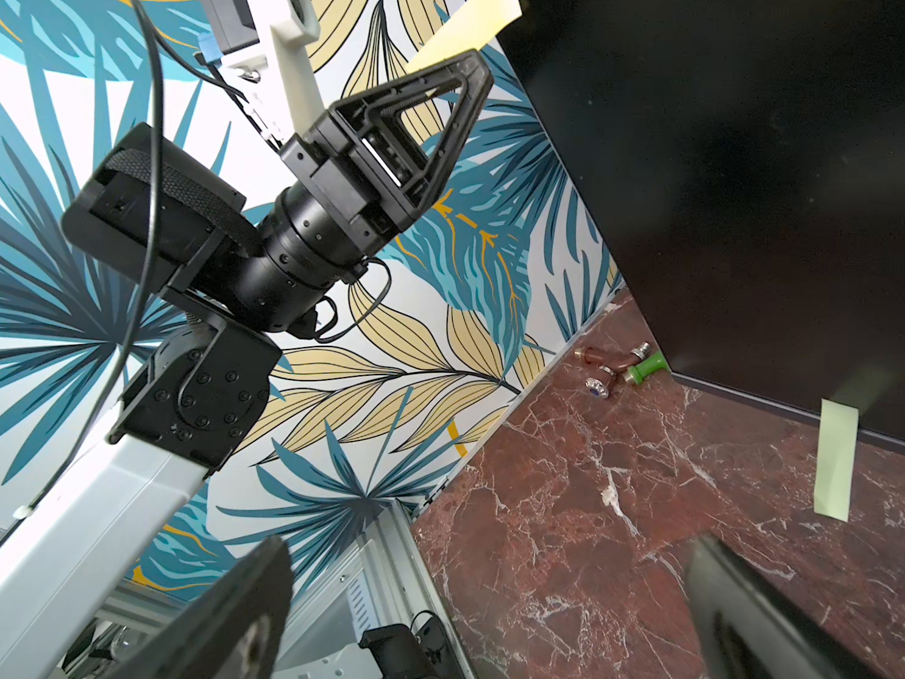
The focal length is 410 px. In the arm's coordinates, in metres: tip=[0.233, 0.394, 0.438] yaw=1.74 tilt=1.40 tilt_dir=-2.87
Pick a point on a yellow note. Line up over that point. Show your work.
Yellow note: pixel (491, 9)
Spot straight below the gripper: below the picture
Gap right in the picture ≈ 0.043 m
Gap up in the picture ≈ 0.196 m
Picture right, in the arm's axes = (cos(yaw), sin(yaw)) = (cos(1.74), sin(1.74)) = (-0.168, 0.986)
Picture up, in the arm's axes = (-sin(yaw), cos(yaw)) = (-0.986, -0.168)
Move = gap right * picture right + gap up * picture up = 0.043 * (-0.168, 0.986) + 0.196 * (-0.986, -0.168) = (-0.200, 0.009) m
Target = tip + move = (0.233, 0.394) + (-0.200, 0.009) = (0.033, 0.403) m
Length of the move = sqrt((-0.200)^2 + 0.009^2) = 0.200 m
Lined up before moving (within 0.02 m)? 0.200 >= 0.02, so no
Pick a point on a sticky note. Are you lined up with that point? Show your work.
Sticky note: pixel (840, 418)
Spot straight below the gripper: below the picture
Gap right in the picture ≈ 0.145 m
Gap up in the picture ≈ 0.141 m
Picture right, in the arm's axes = (cos(yaw), sin(yaw)) = (cos(1.74), sin(1.74)) = (-0.168, 0.986)
Picture up, in the arm's axes = (-sin(yaw), cos(yaw)) = (-0.986, -0.168)
Move = gap right * picture right + gap up * picture up = 0.145 * (-0.168, 0.986) + 0.141 * (-0.986, -0.168) = (-0.163, 0.119) m
Target = tip + move = (0.233, 0.394) + (-0.163, 0.119) = (0.070, 0.513) m
Length of the move = sqrt((-0.163)^2 + 0.119^2) = 0.202 m
Lined up (within 0.02 m)? 0.202 >= 0.02, so no
